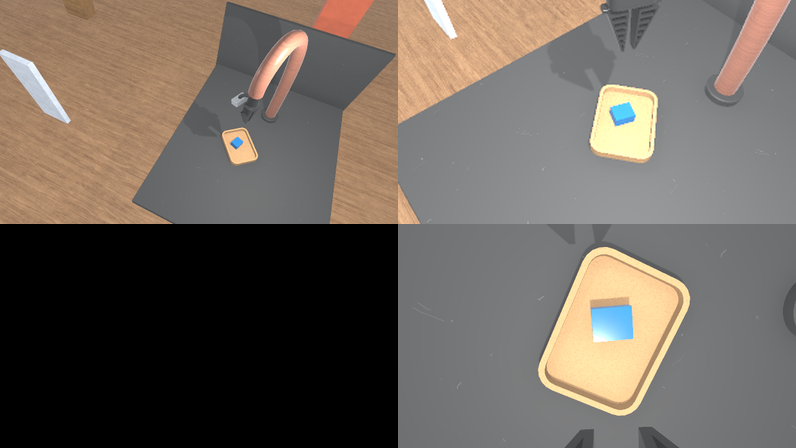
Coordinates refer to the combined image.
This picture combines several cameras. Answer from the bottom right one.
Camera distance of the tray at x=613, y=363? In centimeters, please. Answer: 32.9
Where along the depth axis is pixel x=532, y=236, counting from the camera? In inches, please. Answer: 11.8
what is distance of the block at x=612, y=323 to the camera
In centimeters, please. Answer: 29.3
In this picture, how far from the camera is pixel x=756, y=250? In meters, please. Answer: 0.313
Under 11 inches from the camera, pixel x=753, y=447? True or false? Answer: False
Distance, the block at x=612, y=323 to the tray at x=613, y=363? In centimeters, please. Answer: 6.1
